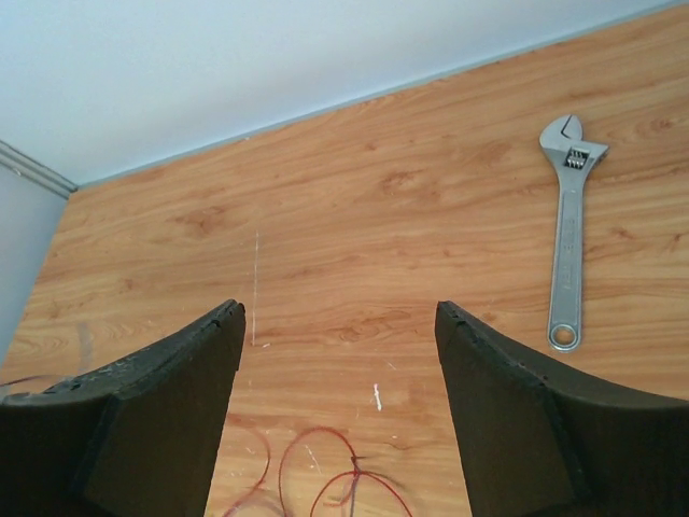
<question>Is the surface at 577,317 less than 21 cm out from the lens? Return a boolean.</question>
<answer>false</answer>
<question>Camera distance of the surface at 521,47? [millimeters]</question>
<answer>530 mm</answer>
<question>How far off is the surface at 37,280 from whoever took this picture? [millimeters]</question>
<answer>811 mm</answer>
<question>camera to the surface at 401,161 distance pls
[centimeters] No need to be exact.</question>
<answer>53 cm</answer>
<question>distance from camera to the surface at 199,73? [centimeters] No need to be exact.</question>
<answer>61 cm</answer>
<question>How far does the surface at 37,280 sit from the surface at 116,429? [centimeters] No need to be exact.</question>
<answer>93 cm</answer>
